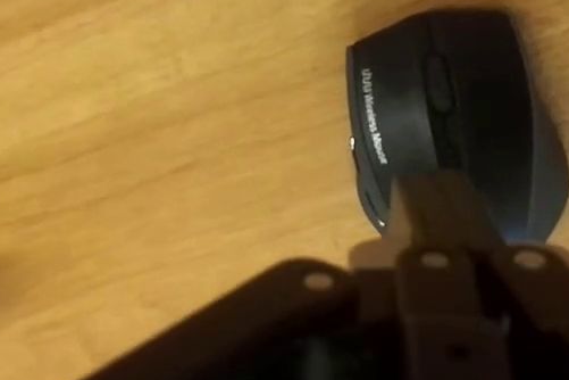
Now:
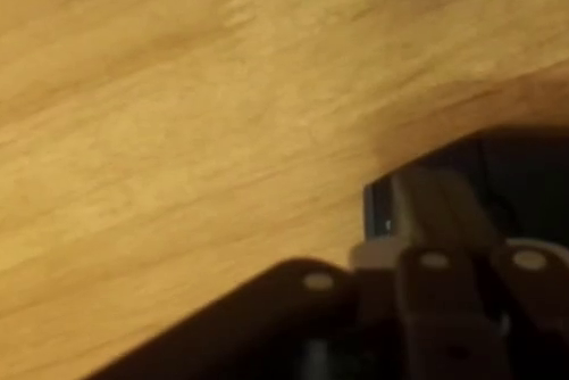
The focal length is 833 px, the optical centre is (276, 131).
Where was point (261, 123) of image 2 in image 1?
[281, 11]
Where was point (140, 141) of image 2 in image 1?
[190, 23]
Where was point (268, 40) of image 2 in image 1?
out of view
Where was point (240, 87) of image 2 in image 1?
out of view
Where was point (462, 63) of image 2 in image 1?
out of view
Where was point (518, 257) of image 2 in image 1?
on the gripper
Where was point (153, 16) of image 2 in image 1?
out of view
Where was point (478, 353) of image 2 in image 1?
on the gripper
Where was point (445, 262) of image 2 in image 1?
on the gripper
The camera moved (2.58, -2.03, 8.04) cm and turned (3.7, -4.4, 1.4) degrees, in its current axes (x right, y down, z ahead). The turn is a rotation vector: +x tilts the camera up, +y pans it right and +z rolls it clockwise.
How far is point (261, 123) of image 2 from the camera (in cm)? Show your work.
Match in image 1: (281, 11)
Lens distortion: small
With the camera's turn undone = (281, 11) rotated by (-3.7, 4.4, -1.4) degrees = (343, 64)
Parallax in x = 343 - 261 = 82 px
Pixels from centre = 343 - 276 = 67 px
Depth = (focal length * move right - pixels from centre * move ahead) / parallax = (833 * 2.58 - 67 * 8.04) / 82 = (2149.14 - 538.68) / 82 = 1610.46 / 82 = 19.6 cm
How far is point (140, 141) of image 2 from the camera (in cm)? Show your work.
Match in image 1: (190, 23)
Lens distortion: small
With the camera's turn undone = (190, 23) rotated by (-3.7, 4.4, -1.4) degrees = (253, 79)
Parallax in x = 253 - 140 = 113 px
Pixels from centre = 253 - 276 = -23 px
Depth = (focal length * move right - pixels from centre * move ahead) / parallax = (833 * 2.58 - (-23) * 8.04) / 113 = (2149.14 - (-184.92)) / 113 = 2334.06 / 113 = 20.7 cm
